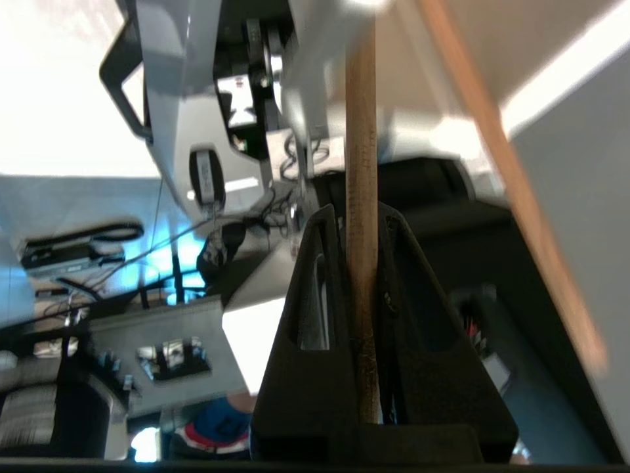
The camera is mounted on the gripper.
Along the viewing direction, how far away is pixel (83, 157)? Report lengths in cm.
96.6 cm
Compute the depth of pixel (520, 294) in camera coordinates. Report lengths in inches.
12.7 in
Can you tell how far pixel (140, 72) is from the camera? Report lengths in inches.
20.9 in
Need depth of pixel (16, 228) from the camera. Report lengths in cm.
117.5 cm
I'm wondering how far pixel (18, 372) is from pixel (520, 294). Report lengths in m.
0.388 m
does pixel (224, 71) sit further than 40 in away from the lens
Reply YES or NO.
NO
